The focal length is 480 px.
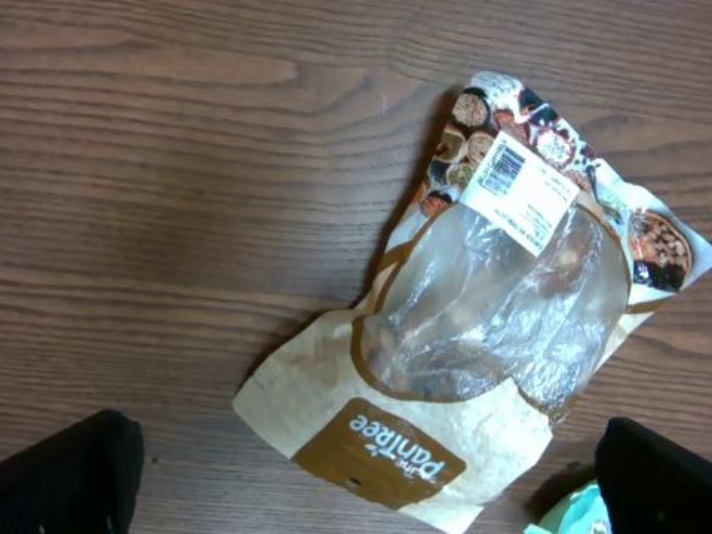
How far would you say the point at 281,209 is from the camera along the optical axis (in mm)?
258

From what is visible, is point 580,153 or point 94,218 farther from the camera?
point 94,218

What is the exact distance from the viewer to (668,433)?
0.943ft

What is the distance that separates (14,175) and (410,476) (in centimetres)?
25.0

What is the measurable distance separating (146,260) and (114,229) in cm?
2.2

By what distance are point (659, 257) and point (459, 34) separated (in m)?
0.15

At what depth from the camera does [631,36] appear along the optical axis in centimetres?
26.6

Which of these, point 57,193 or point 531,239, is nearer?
point 531,239

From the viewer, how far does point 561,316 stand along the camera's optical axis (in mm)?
222

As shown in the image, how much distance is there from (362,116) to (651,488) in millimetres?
219

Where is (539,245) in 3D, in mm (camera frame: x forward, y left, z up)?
(215, -82, 10)

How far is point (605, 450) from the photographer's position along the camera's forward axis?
0.09 metres

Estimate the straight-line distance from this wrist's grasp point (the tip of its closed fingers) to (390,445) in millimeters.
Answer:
143

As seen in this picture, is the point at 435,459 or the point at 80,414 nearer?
the point at 435,459

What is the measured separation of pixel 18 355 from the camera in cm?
25.4

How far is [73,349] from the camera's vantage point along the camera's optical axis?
10.08 inches

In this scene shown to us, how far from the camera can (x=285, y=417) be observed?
251 millimetres

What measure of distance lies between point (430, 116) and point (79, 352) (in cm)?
22.6

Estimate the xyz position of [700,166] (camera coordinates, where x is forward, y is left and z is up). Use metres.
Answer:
(0.275, -0.202, 0.059)

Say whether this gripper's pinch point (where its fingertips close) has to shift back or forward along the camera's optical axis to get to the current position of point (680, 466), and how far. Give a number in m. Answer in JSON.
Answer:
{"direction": "back", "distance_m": 0.024}

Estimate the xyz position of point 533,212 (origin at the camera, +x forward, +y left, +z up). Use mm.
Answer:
(214, -80, 24)

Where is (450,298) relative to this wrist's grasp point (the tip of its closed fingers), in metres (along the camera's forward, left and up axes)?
(0.122, -0.042, 0.020)

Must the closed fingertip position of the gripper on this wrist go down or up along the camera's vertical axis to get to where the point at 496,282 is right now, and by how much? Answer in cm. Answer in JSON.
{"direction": "up", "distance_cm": 2.7}

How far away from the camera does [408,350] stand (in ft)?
0.72

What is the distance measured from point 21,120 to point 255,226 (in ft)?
0.42
